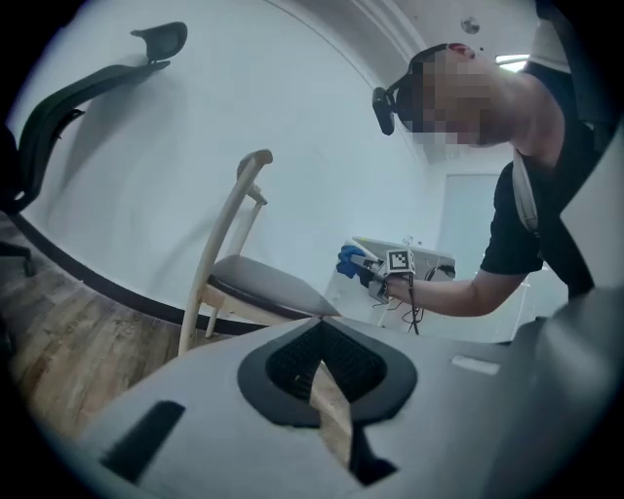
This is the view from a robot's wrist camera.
Question: Check whether the distance from the camera to the point at (388, 236) is below 20 inches.
Answer: No.

Question: Can you tell how far the point at (240, 163) is from the camera? Measure in inches.
Answer: 11.6 inches.

Question: Quick one: the point at (313, 252) nearer the lens than the point at (208, 272)?
Answer: No.

Question: For the point at (370, 248) and the point at (394, 287), which is farther from the camera?
Answer: The point at (370, 248).

